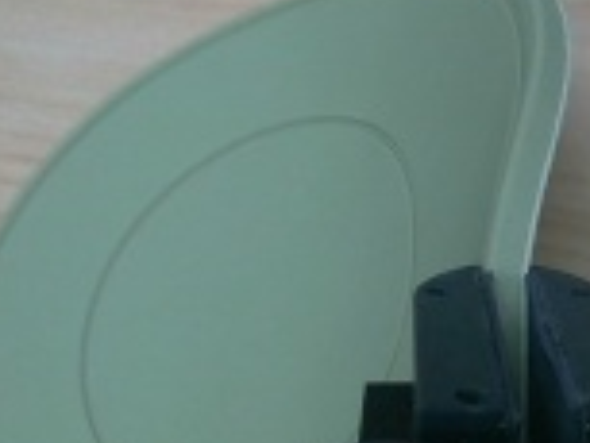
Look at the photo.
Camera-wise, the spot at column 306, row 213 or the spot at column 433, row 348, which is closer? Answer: the spot at column 433, row 348
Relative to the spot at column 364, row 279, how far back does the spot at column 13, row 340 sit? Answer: 31 mm
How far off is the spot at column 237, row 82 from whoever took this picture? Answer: 204 mm
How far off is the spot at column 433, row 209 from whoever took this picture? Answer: 166 mm
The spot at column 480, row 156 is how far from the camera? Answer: 166 mm
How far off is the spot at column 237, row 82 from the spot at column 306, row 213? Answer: 42 mm
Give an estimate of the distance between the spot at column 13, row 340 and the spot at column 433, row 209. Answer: 100 mm
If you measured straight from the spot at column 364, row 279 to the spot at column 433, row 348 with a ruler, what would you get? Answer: 78 mm
